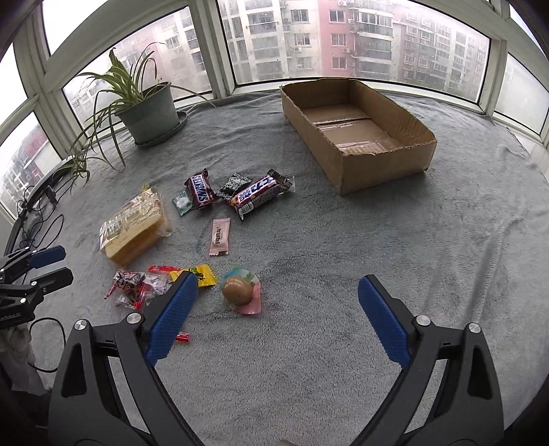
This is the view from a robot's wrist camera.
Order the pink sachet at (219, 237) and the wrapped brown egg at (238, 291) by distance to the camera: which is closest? the wrapped brown egg
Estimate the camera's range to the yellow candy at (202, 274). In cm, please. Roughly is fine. 20 centimeters
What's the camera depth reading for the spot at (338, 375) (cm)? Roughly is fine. 14 centimeters
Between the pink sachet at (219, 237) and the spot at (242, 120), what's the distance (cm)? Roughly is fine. 28 centimeters
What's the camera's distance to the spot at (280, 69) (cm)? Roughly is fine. 46 centimeters
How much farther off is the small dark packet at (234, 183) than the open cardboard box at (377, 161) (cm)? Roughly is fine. 7 centimeters
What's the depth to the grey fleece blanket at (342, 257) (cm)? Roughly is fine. 20 centimeters
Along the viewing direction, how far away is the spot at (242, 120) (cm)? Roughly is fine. 40 centimeters
